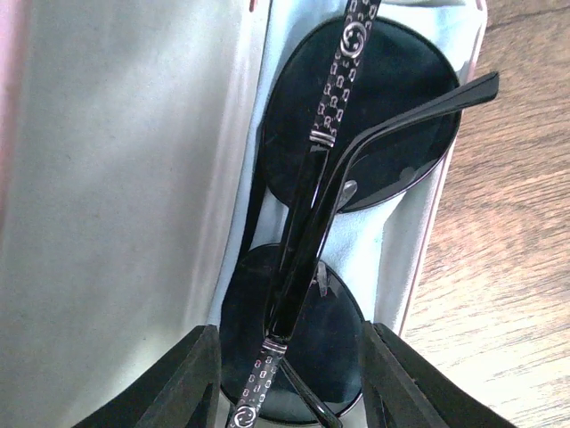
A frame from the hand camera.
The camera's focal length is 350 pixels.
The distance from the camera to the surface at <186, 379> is 3 inches.
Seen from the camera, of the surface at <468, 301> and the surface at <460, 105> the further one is the surface at <468, 301>.
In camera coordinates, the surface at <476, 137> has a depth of 5 inches.
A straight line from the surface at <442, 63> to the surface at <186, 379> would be 4 inches long.
